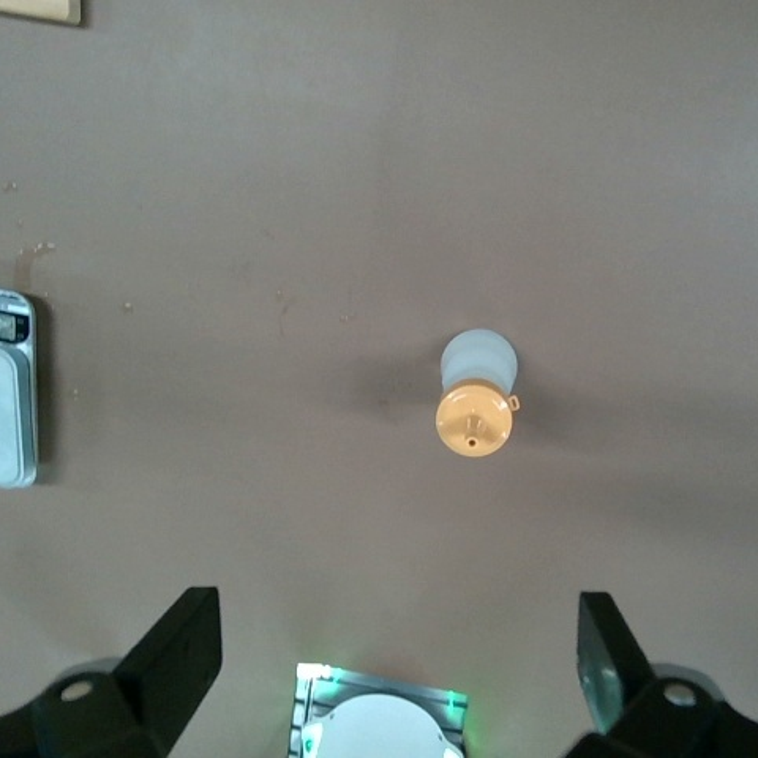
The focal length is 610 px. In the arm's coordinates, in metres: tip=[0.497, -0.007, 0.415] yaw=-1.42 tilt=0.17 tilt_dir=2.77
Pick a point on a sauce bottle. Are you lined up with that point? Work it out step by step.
Sauce bottle: pixel (477, 394)
Going straight down, the gripper lands at: (464, 332)
Offset right in the picture ≈ 0.015 m
Offset up in the picture ≈ -0.015 m
Picture right, in the arm's axes = (cos(yaw), sin(yaw)) = (cos(-1.42), sin(-1.42)) = (0.150, -0.989)
Picture up, in the arm's axes = (-sin(yaw), cos(yaw)) = (0.989, 0.150)
Move = offset right × picture right + offset up × picture up = 0.015 × (0.150, -0.989) + (-0.015) × (0.989, 0.150) = (-0.013, -0.017) m
New position = tip + move = (0.497, -0.007) + (-0.013, -0.017) = (0.484, -0.024) m
Length of the move = √((-0.013)² + (-0.017)²) = 0.021 m
Lined up (within 0.02 m)? 0.021 ≥ 0.02, so no
